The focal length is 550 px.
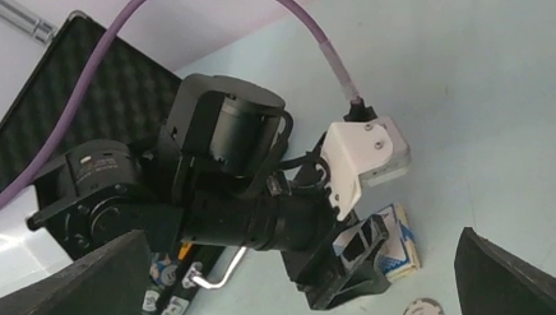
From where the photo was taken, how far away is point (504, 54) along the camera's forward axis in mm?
528

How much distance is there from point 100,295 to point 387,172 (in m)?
0.295

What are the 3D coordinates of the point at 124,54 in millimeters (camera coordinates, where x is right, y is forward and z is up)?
(-215, 791, 144)

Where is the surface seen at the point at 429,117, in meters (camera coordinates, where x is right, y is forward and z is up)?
(0.155, 0.558, 0.040)

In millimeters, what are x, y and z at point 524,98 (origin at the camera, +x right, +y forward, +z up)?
(225, 490, 53)

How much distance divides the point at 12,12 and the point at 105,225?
30.15 inches

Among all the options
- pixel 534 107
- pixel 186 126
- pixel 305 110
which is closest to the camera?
pixel 186 126

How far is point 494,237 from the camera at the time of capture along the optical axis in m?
0.447

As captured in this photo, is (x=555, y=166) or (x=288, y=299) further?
(x=288, y=299)

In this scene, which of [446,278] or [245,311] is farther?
[245,311]

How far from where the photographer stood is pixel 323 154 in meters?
0.426

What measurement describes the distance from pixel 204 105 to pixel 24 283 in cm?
15.5

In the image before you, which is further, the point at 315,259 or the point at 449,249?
the point at 449,249

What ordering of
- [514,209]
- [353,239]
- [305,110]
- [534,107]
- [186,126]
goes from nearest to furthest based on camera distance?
[186,126], [353,239], [514,209], [534,107], [305,110]

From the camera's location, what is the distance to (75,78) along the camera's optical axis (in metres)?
0.771

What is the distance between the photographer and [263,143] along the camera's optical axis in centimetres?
36.8

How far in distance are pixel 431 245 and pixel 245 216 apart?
19.0 centimetres

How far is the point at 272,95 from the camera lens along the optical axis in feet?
1.231

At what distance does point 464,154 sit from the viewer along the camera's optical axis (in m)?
0.507

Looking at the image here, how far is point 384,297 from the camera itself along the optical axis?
495mm

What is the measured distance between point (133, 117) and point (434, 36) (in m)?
0.441

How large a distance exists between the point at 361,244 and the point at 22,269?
23.0 cm

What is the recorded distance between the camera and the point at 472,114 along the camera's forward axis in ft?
1.715
